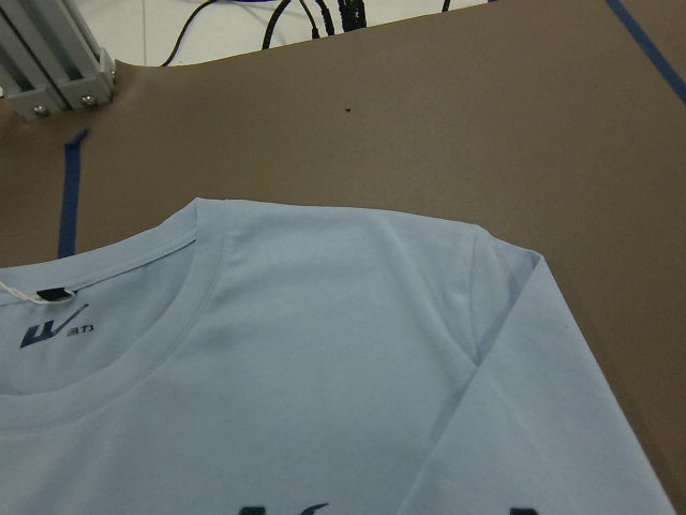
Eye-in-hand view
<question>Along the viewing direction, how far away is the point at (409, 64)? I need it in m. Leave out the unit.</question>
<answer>0.354</answer>
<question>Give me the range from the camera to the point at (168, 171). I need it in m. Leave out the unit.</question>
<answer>0.320</answer>
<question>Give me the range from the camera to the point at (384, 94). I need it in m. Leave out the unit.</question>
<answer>0.341</answer>
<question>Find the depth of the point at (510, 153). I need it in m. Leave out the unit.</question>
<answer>0.310</answer>
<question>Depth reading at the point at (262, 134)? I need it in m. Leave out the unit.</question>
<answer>0.330</answer>
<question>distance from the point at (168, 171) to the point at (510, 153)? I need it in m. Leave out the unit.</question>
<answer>0.217</answer>
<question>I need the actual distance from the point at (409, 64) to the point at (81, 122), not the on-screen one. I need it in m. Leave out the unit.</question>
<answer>0.233</answer>
